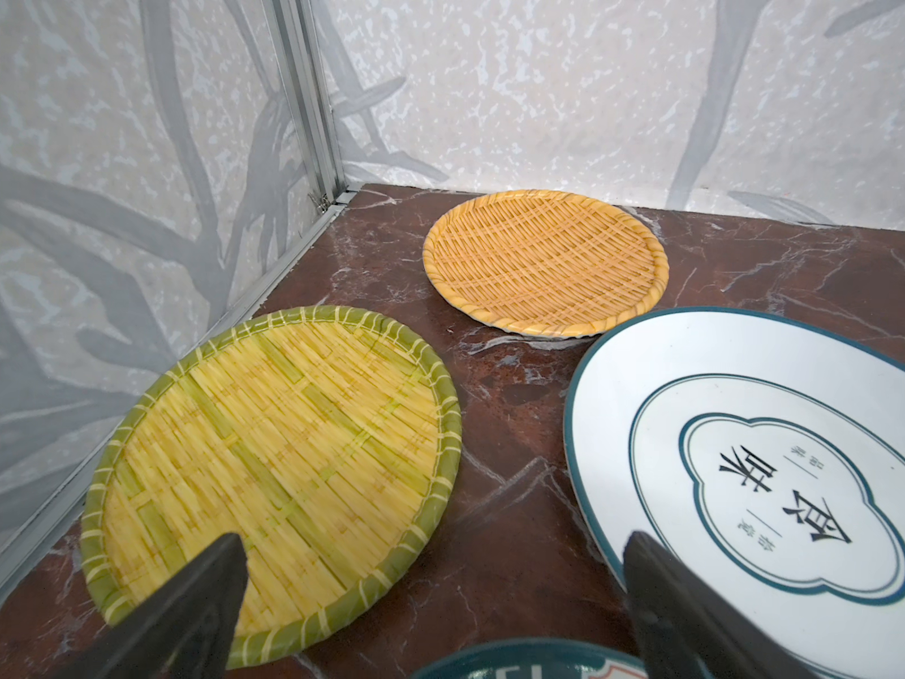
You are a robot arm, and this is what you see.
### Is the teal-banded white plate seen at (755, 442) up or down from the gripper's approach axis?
down

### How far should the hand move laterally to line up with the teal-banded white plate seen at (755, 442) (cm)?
16.4 cm right

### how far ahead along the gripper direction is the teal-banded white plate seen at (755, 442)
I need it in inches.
3.5 in

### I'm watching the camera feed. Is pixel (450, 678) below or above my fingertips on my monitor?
below

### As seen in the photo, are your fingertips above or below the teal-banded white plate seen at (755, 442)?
below

